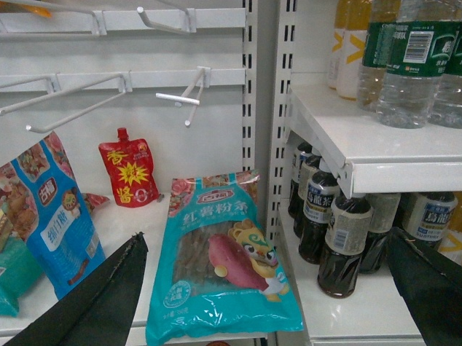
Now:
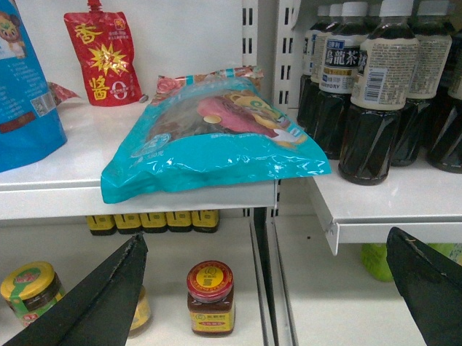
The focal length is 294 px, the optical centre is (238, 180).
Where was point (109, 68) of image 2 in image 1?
[133, 180]
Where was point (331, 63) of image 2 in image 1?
[312, 202]
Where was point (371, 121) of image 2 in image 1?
[339, 259]
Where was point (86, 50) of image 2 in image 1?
[115, 168]
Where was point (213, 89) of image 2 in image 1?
[220, 218]
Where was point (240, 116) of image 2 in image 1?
[240, 264]
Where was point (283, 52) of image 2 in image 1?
[277, 157]
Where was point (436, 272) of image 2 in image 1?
on the gripper
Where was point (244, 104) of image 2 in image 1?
[244, 241]
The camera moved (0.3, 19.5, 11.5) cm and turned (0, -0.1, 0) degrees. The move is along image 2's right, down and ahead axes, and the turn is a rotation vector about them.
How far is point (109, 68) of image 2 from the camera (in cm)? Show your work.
In image 1: (133, 180)
Lens distortion: small
Without the rotation = (133, 180) rotated by (0, 0.1, 0) degrees = (134, 180)
Shift in y = 180 - 68 = 112 px
Pixels from centre = 180 - 180 = 0 px
Depth = (focal length · move down - pixels from centre · move ahead) / shift = (294 · 19.5 - 0 · 11.5) / 112 = (5733 - 0) / 112 = 5733 / 112 = 51.2 cm
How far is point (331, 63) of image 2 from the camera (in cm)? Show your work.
In image 1: (312, 202)
Lens distortion: small
Without the rotation = (312, 202) rotated by (0, 0.1, 0) degrees = (313, 202)
Shift in y = 202 - 63 = 139 px
Pixels from centre = 202 - 180 = 22 px
Depth = (focal length · move down - pixels from centre · move ahead) / shift = (294 · 19.5 - 22 · 11.5) / 139 = (5733 - 253) / 139 = 5480 / 139 = 39.4 cm
